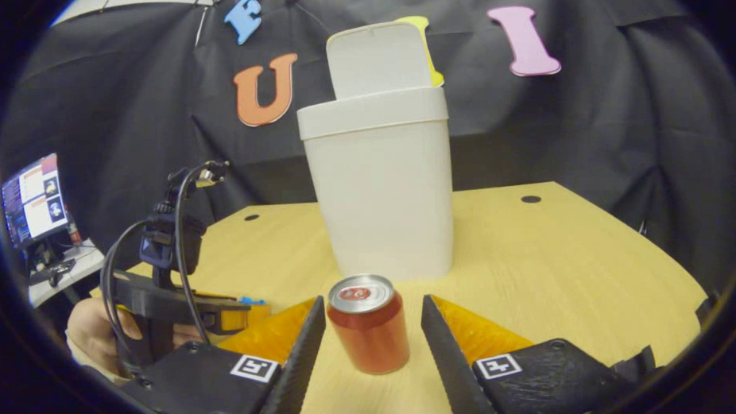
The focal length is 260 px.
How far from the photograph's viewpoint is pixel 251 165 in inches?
35.83

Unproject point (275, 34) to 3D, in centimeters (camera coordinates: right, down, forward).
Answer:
(-37.2, -75.7, 73.0)

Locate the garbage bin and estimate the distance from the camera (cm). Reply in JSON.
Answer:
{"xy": [383, 187], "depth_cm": 32.3}

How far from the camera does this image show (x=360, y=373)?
8.48 inches

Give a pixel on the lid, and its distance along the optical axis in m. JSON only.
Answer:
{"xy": [377, 60], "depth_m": 0.408}

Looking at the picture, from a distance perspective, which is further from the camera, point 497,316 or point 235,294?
point 235,294

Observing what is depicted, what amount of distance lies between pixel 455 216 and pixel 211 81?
3.773 feet

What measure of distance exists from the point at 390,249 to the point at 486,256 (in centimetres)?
16.7

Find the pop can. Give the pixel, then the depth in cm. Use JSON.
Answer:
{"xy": [368, 323], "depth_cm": 17.3}

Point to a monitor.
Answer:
[33, 199]

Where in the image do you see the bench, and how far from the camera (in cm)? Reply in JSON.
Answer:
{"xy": [578, 271], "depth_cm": 26.5}

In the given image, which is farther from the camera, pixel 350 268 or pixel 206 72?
pixel 206 72

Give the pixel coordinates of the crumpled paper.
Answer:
(250,300)

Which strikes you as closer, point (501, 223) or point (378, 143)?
point (378, 143)

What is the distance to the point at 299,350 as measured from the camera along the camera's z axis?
0.304 ft

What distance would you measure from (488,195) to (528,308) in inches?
18.55

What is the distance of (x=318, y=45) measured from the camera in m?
0.707

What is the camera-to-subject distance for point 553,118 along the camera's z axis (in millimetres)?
547

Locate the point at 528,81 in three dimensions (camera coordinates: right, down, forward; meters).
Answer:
(0.454, -0.395, 0.531)

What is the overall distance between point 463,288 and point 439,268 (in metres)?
0.052

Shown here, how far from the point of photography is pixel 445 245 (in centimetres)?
35.1

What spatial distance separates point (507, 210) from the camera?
532mm

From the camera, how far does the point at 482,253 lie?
1.304ft
